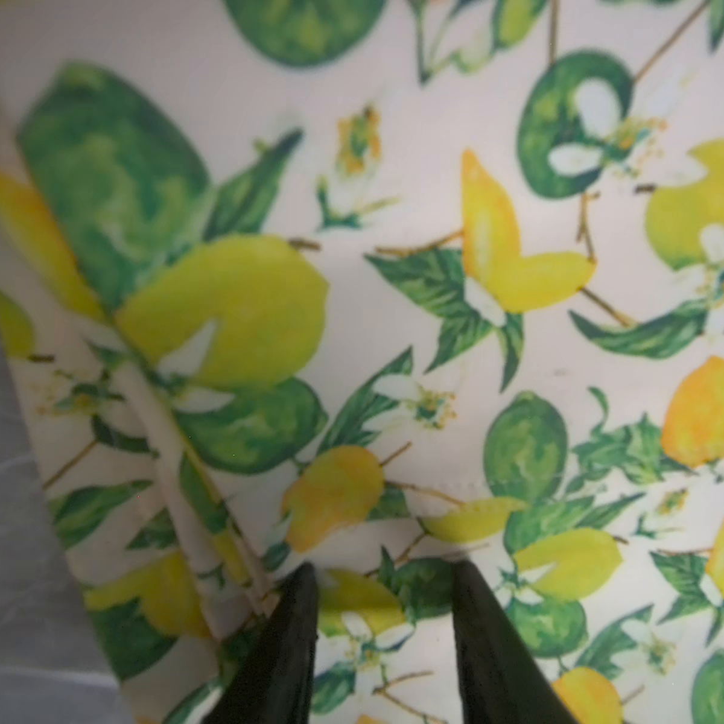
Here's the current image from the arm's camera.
Gripper pointing at the pastel floral skirt at 431,282 with under 3.3 cm of offset from its axis?
(A) No
(B) Yes
(A)

